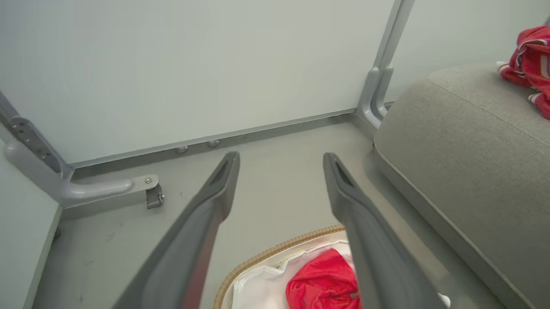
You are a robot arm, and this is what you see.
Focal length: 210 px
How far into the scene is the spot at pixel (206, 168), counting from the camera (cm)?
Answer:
roughly 64.4 centimetres
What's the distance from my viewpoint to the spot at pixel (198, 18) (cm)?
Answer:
roughly 43.1 centimetres
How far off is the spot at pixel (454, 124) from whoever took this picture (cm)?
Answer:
roughly 38.6 centimetres
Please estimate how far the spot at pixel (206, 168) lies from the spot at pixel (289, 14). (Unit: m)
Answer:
roughly 0.478 metres
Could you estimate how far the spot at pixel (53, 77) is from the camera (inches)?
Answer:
roughly 15.5 inches
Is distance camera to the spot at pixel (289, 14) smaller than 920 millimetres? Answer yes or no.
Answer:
yes
